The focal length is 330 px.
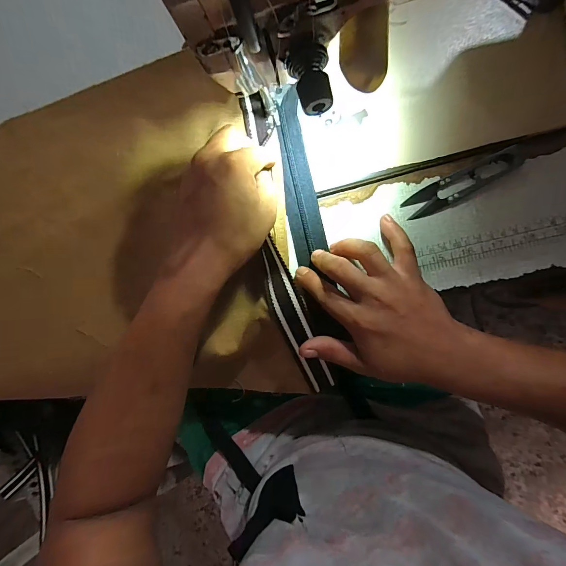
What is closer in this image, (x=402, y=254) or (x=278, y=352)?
(x=402, y=254)

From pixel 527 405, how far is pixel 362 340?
0.136 meters

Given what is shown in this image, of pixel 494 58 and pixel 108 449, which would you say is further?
pixel 494 58

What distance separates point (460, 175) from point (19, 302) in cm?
56.6

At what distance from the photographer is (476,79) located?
0.293 m

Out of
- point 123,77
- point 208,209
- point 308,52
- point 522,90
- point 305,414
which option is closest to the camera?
point 308,52

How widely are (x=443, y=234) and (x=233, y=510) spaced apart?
43.3 centimetres

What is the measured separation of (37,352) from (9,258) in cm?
14.1

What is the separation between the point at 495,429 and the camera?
3.244 ft

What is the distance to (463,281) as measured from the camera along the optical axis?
11.39 inches

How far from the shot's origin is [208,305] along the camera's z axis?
0.247 m

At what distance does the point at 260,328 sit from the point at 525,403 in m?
0.219

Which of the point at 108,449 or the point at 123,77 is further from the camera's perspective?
the point at 123,77

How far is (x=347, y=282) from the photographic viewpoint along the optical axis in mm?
259

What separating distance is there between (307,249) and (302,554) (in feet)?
0.797

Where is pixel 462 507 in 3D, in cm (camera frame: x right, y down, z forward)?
(13.0, 16.2, 23.7)

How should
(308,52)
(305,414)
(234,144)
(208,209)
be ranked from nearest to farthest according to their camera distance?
(308,52) < (208,209) < (234,144) < (305,414)

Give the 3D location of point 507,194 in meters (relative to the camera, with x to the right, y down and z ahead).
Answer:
(0.196, -0.077, 0.286)

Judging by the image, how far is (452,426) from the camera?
0.401 metres

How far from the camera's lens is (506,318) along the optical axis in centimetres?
95.1

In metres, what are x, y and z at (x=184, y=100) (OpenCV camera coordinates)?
(-0.097, -0.179, 0.321)

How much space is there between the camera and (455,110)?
0.293m

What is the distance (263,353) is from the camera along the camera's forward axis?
0.314 metres
